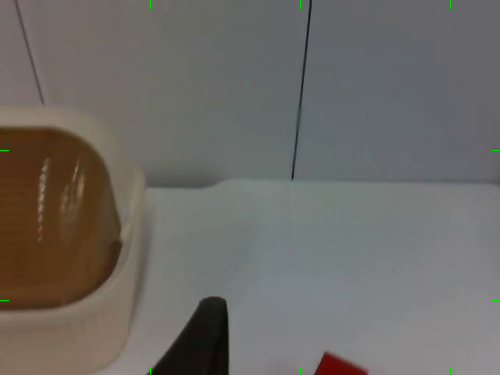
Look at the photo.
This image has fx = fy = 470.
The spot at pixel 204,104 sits 741 millimeters from the camera.
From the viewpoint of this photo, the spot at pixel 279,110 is 745 millimeters away.
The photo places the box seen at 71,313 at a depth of 448 millimeters.
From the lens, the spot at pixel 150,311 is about 609 millimeters away.
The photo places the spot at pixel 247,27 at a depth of 659 millimeters.
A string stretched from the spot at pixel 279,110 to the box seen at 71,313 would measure 441 millimeters.
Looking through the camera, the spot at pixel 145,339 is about 577 millimeters away.
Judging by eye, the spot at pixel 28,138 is 472 millimeters from the camera.
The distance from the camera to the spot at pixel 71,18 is 656 millimeters.
